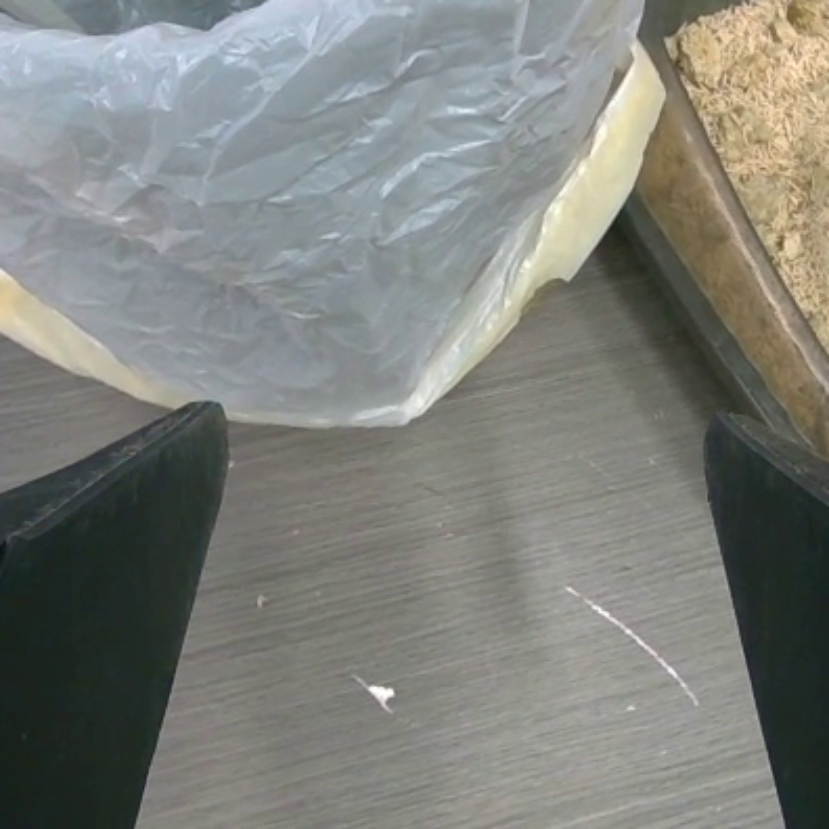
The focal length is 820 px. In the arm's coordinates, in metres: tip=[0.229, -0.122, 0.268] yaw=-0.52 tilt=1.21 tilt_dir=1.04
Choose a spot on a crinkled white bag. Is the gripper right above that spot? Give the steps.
Crinkled white bag: at (287, 158)
Spot straight below the gripper: (438, 537)
Error right in the image ≈ -0.035 m
Error up in the image ≈ 0.050 m
Image right, in the arm's axes = (cos(yaw), sin(yaw)) = (cos(-0.52), sin(-0.52)) = (0.868, -0.497)
Image up, in the arm's axes = (-sin(yaw), cos(yaw)) = (0.497, 0.868)
Move = error right * image right + error up * image up = -0.035 * (0.868, -0.497) + 0.050 * (0.497, 0.868) = (-0.006, 0.061) m
Goal = tip + move = (0.229, -0.122) + (-0.006, 0.061) = (0.223, -0.061) m
Length of the move = sqrt((-0.006)^2 + 0.061^2) = 0.061 m
Lined up (within 0.02 m)? 0.061 >= 0.02, so no
